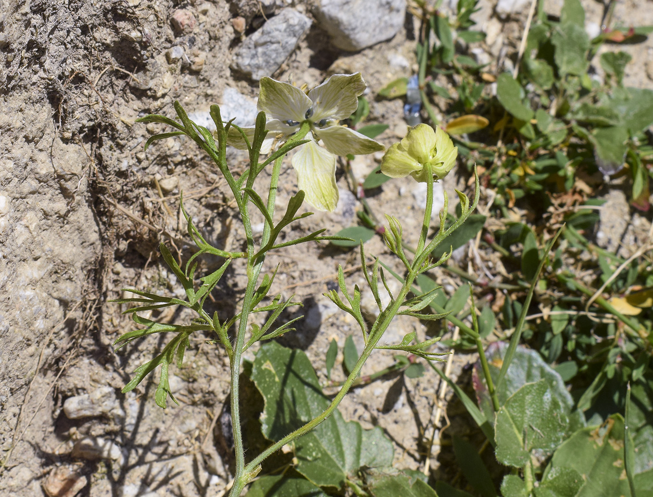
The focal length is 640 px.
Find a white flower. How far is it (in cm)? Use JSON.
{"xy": [322, 130], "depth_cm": 17.4}
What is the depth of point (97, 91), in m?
0.187
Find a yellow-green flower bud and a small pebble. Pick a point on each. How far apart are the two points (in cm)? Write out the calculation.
Yellow-green flower bud: at (420, 154), depth ≈ 17.1 cm
Small pebble: at (96, 449), depth ≈ 20.2 cm
Gap across the image ≈ 13.1 cm
Depth gap = 20.2 - 17.1 = 3.1 cm
Total distance = √(gap across the image² + depth gap²) = √(13.1² + 3.1²) = 13.5 cm
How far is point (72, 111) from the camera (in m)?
0.185
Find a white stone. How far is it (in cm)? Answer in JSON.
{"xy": [271, 44], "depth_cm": 21.8}
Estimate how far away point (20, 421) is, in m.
0.191
